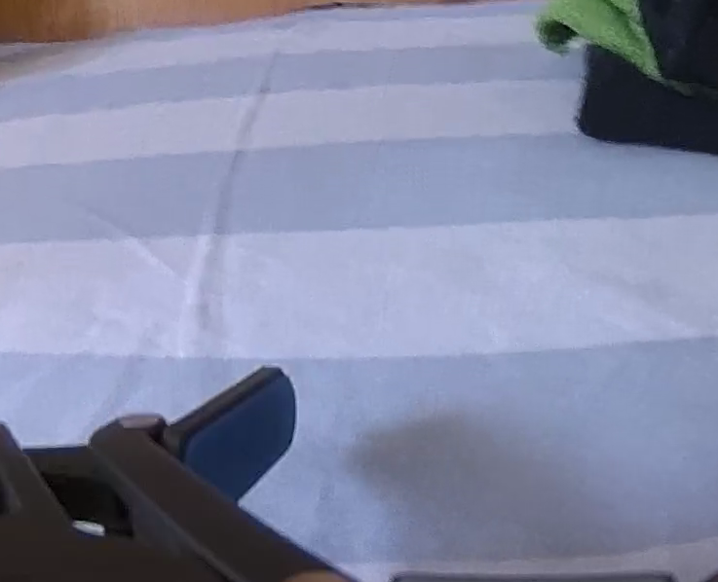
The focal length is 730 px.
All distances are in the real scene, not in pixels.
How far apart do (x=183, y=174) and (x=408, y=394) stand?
151mm

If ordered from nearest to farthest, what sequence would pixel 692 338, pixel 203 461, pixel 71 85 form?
pixel 203 461, pixel 692 338, pixel 71 85

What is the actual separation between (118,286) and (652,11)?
0.221 meters

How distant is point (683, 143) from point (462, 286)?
0.111 m

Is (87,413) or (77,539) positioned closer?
(77,539)

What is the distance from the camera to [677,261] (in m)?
0.203

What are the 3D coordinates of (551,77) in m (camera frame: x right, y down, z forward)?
(0.089, -0.100, 0.321)

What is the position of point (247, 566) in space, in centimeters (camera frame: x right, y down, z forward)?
(-1.2, 2.8, 7.0)

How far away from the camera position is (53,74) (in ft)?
1.389

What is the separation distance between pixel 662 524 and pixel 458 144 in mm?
175

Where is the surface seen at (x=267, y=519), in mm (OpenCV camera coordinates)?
(-22, 51, 158)

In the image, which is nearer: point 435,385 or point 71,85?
point 435,385

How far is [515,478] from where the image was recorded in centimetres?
15.6

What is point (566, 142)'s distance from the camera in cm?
26.7

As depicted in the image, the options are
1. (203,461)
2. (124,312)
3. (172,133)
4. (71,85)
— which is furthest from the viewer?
(71,85)

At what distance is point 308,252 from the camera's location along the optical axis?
0.766 ft

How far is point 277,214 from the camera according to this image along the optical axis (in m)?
0.253

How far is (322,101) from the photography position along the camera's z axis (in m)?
0.326

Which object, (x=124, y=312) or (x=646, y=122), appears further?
(x=646, y=122)

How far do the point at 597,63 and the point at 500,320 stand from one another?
127mm

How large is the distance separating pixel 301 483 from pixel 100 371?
75mm

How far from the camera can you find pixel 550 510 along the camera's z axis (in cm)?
14.7

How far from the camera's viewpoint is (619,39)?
0.263 m
